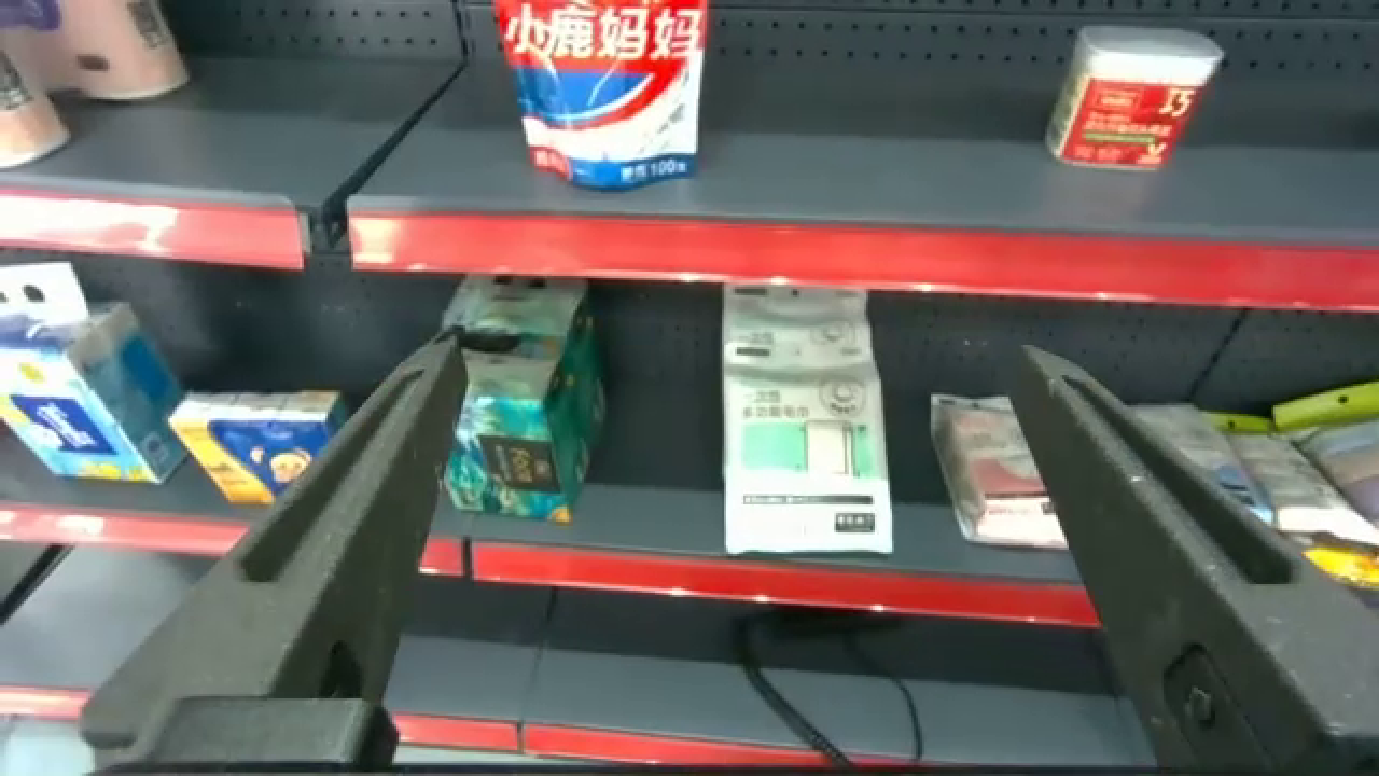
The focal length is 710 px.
To fit around the red printed label @ <1127, 121>, the fingers should spread 0.08 m.
The red printed label @ <1127, 121> has a depth from the camera of 0.50 m.
